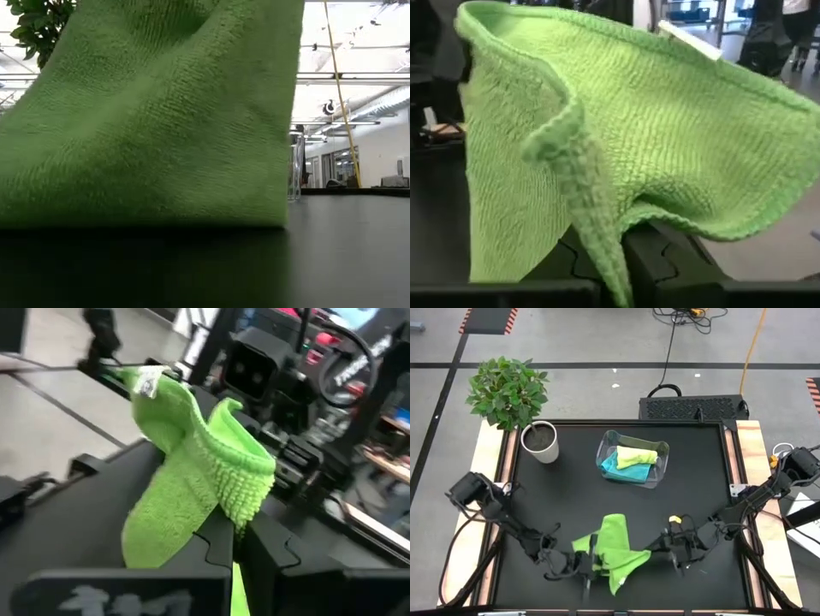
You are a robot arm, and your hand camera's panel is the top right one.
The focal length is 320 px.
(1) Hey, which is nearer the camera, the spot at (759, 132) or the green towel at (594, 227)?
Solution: the green towel at (594, 227)
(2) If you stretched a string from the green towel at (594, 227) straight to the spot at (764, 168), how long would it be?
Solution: approximately 69 millimetres
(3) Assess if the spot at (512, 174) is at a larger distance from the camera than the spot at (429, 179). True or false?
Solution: false
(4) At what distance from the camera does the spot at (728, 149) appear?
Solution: approximately 119 millimetres
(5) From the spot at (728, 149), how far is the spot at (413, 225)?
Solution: approximately 358 millimetres
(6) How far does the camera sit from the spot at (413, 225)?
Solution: approximately 339 millimetres
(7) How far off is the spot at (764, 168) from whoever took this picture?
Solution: approximately 117 millimetres
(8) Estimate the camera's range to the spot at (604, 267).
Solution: approximately 66 millimetres
